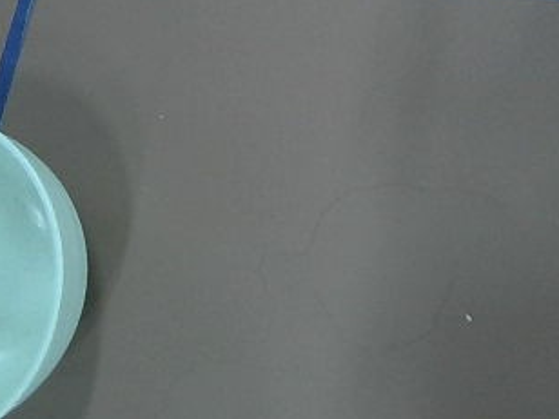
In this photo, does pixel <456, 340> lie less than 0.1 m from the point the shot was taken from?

no

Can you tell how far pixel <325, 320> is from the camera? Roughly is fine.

approximately 0.36 m

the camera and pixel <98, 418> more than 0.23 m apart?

yes

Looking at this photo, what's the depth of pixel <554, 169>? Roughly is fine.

approximately 0.33 m

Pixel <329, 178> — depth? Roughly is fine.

approximately 0.36 m

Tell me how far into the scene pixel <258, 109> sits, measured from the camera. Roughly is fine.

approximately 0.37 m

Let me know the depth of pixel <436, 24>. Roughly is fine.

approximately 0.35 m

